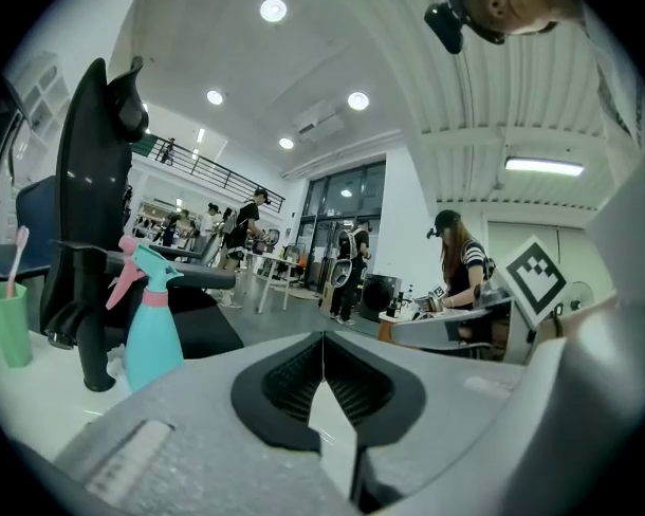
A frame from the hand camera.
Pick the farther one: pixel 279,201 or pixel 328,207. Pixel 279,201.
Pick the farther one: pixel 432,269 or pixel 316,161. Pixel 316,161.
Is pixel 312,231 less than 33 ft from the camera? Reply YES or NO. YES.
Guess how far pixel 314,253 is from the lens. 17.6 ft.
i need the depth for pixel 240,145 15.8 ft.
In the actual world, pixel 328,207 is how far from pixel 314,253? 5.4 ft.
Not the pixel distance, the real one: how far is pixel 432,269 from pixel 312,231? 12.8 ft.
